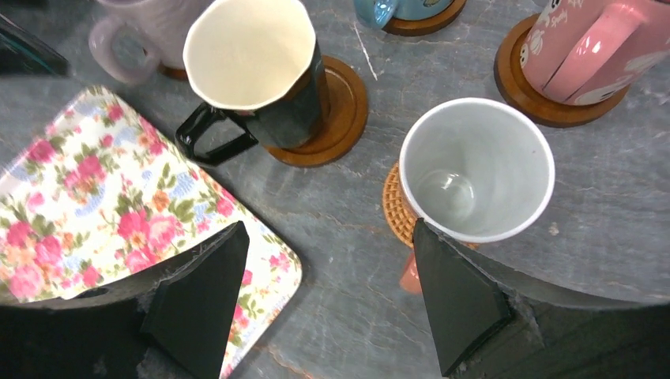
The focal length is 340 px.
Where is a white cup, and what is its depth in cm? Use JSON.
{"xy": [474, 170], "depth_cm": 26.2}
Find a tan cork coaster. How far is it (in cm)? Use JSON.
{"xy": [393, 209], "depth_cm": 29.0}
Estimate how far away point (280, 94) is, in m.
0.20
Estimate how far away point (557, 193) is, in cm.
28.2
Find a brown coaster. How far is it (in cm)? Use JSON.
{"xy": [340, 110], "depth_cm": 31.0}
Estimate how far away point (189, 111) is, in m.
0.34
